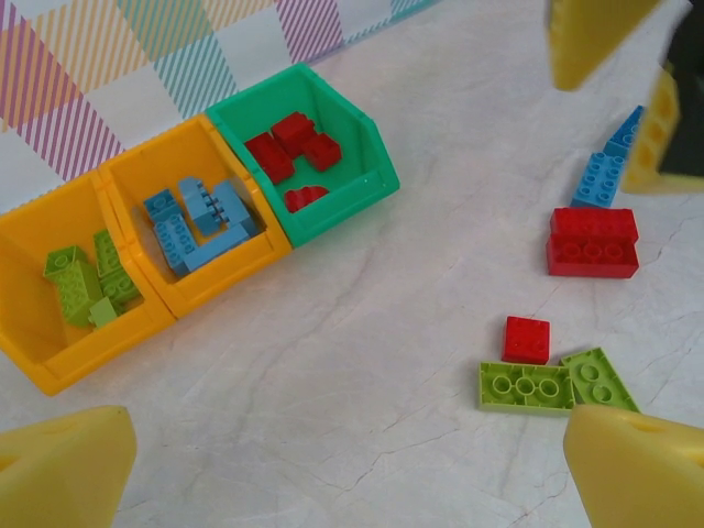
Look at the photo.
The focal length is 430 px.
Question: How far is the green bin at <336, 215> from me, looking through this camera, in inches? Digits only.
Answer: 15.9

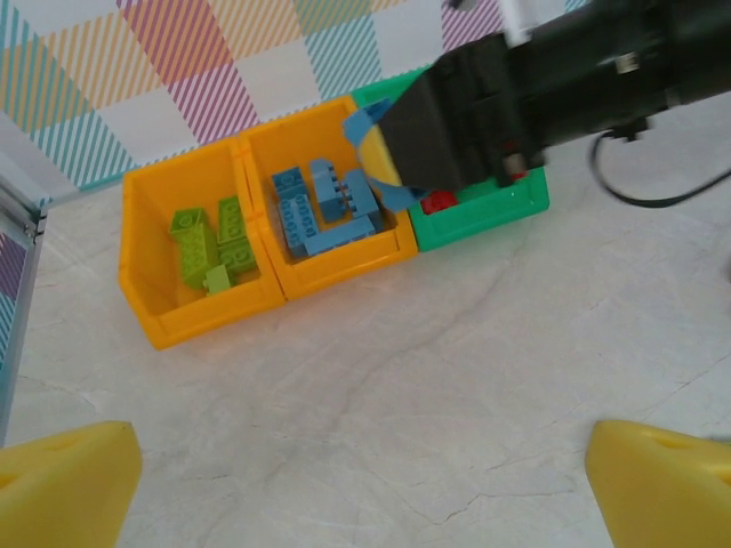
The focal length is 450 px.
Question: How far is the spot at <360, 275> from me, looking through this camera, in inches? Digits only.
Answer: 16.4

